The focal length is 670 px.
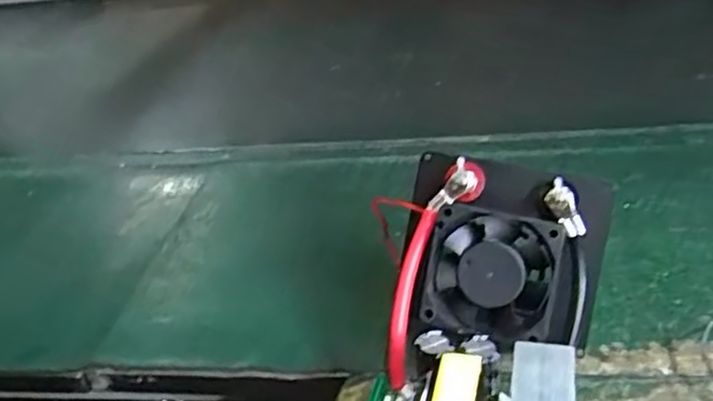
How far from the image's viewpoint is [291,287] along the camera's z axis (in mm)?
444

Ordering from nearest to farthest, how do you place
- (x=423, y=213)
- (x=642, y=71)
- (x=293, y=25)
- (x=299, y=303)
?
(x=423, y=213) < (x=299, y=303) < (x=642, y=71) < (x=293, y=25)

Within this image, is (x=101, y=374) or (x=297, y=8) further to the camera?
(x=297, y=8)

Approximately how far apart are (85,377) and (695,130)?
484 millimetres

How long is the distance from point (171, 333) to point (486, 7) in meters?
1.093

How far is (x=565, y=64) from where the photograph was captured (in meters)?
1.406

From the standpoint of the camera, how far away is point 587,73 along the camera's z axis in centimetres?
130.5

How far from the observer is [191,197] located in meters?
0.547

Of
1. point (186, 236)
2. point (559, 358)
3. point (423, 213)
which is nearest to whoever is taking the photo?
point (559, 358)

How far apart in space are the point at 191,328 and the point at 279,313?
5.5 centimetres

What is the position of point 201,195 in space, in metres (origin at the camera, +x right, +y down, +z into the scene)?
(-0.126, -0.004, 0.548)

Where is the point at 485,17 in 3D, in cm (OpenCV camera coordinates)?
(25.7, -36.5, 134.6)

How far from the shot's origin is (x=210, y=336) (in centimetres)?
40.7

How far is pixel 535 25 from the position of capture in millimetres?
1395

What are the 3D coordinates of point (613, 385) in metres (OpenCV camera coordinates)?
(0.124, 0.089, 0.325)

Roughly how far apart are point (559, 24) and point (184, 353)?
1181 millimetres

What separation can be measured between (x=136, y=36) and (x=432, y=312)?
134.5 cm

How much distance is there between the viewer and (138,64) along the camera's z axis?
1.513 m

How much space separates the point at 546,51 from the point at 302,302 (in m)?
1.170

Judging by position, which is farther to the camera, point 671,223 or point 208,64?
point 208,64

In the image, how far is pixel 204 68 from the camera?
147.9 cm

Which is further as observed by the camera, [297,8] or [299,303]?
[297,8]

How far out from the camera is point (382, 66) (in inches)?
56.27
